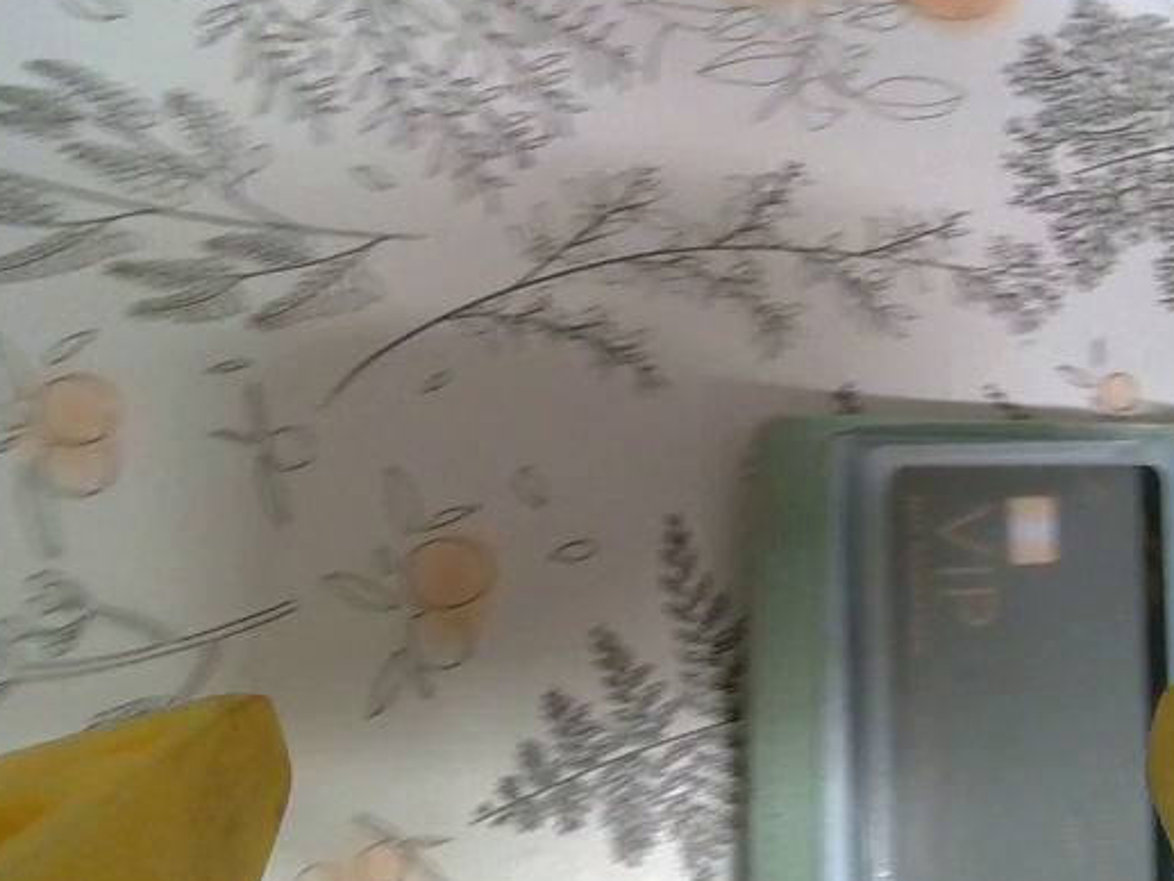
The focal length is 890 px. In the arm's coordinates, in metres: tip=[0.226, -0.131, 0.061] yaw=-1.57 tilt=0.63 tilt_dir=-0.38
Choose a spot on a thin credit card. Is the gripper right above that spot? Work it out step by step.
Thin credit card: at (1027, 666)
Going straight down, the gripper lands at: (636, 659)
Offset right in the image ~ 0.064 m
Offset up in the image ~ -0.002 m
Image right, in the arm's axes = (cos(yaw), sin(yaw)) = (cos(-1.57), sin(-1.57)) = (0.001, -1.000)
Image up, in the arm's axes = (-sin(yaw), cos(yaw)) = (1.000, 0.001)
Move = offset right * image right + offset up * image up = 0.064 * (0.001, -1.000) + (-0.002) * (1.000, 0.001) = (-0.002, -0.064) m
New position = tip + move = (0.226, -0.131) + (-0.002, -0.064) = (0.224, -0.195) m
Distance to move = sqrt((-0.002)**2 + (-0.064)**2) = 0.064 m
Lined up (within 0.02 m)? 0.064 >= 0.02, so no
